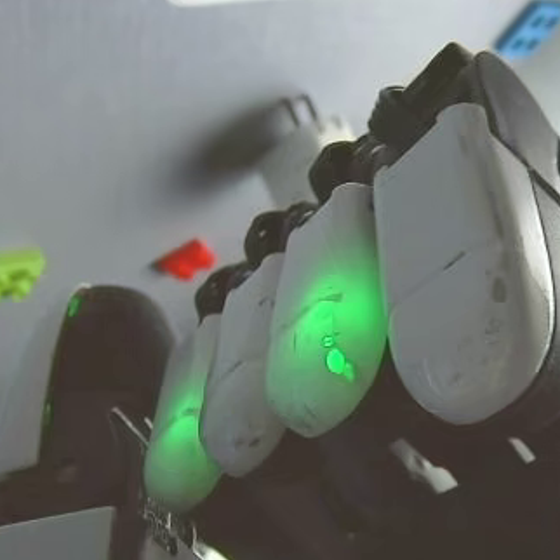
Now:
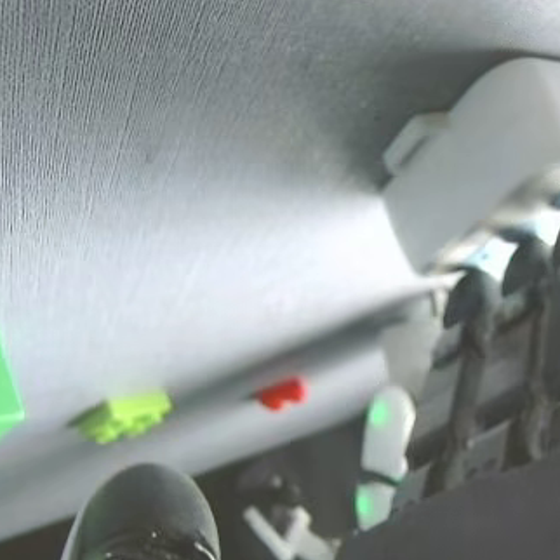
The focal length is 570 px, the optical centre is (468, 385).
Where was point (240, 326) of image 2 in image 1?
[65, 138]
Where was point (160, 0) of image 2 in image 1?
out of view
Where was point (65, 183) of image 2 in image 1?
out of view
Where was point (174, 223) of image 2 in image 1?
out of view
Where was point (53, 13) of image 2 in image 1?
out of view
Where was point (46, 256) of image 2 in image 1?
out of view
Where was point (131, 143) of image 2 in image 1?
out of view
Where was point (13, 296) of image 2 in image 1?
out of view
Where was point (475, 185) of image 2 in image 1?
out of view
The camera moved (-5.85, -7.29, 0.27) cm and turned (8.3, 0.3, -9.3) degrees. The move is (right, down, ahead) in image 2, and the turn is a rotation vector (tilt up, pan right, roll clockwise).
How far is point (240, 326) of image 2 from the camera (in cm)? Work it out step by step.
In image 1: (65, 138)
Lens distortion: small
Without the rotation = (65, 138) rotated by (-8.3, -0.3, 9.3) degrees = (120, 172)
Disparity in y = 172 − 326 = -154 px
Pixels from centre = 172 − 385 = -213 px
Depth = (focal length × move down − pixels from centre × move ahead) ÷ disparity = (570 × (-7.29) − (-213) × 0.27) ÷ (-154) = (-4155.3 − (-57.51)) ÷ (-154) = -4097.79 ÷ (-154) = 26.6 cm
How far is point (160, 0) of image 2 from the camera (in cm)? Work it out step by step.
In image 1: out of view, so can't triangulate
Depth by eye ≈ 8.9 cm
